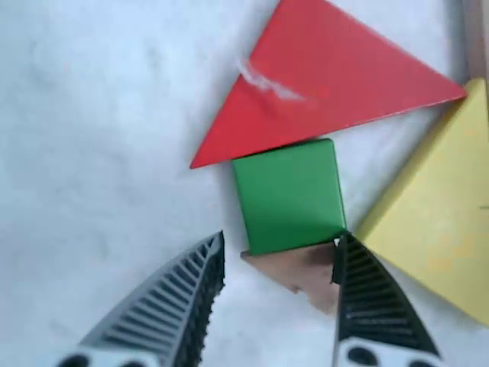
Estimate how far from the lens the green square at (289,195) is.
I'd say 11.8 centimeters.
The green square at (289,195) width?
I'd put it at 3.4 centimeters.
